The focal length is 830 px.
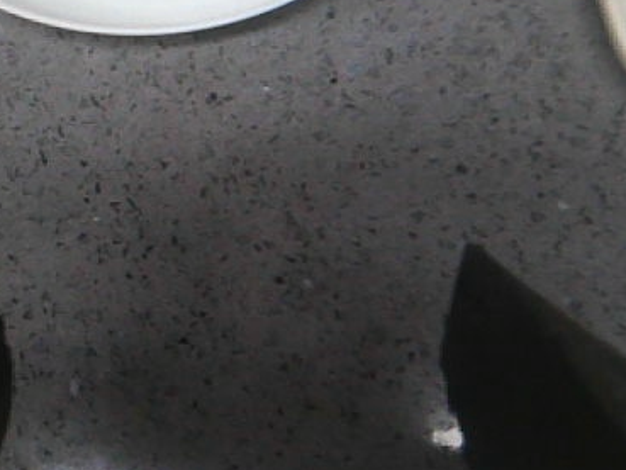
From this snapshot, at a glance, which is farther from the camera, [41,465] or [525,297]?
[41,465]

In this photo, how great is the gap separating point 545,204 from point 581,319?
0.03 metres

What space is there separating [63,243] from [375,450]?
94mm

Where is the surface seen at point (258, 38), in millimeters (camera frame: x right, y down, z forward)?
(-15, -55, 228)

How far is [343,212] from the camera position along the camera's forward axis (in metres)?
0.22

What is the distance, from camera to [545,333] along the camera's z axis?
96mm

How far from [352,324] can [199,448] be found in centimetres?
4.8

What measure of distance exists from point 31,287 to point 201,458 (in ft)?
0.20

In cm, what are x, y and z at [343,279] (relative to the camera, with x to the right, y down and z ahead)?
(0.8, 1.1, 21.6)

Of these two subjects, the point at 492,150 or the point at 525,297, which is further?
the point at 492,150

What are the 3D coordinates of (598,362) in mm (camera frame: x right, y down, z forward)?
(29, 13, 90)

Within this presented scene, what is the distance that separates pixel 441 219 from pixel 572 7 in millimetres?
69

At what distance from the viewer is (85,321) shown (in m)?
0.21

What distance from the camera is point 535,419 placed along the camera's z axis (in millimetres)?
96

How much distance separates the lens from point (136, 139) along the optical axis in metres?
0.22

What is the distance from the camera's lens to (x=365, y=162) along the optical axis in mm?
221

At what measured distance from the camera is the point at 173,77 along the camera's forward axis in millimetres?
226

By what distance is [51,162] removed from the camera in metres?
0.22

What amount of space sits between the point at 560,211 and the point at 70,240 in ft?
0.41

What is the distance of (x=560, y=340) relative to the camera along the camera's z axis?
9.4 cm

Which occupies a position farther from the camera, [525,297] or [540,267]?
[540,267]
